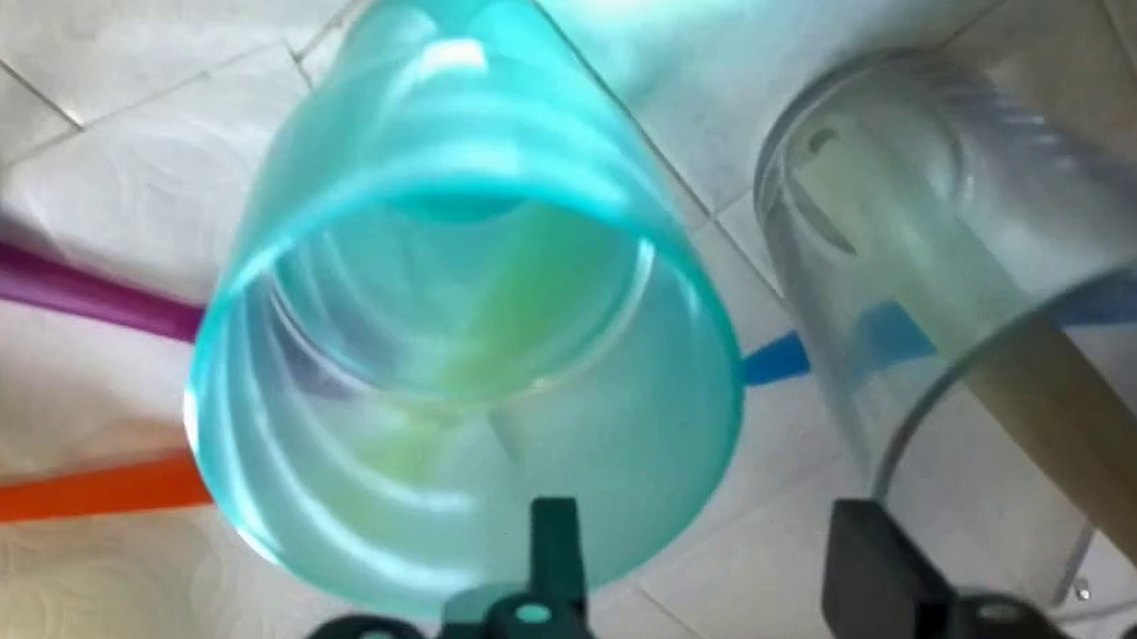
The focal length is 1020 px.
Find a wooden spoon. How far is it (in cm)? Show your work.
Pixel: (1136, 477)
Opposite edges: (1046, 475), (1124, 404)
Size in pixels = √((1124 - 1046)² + (475 - 404)²) = 105 px
True size ≈ 2.0 cm
Distance from the camera = focal length × true size / size in pixels = 1020 × 2.0 / 105 = 19.4 cm
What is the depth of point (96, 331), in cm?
29.8
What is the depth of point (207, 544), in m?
0.35
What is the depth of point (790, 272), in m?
0.26
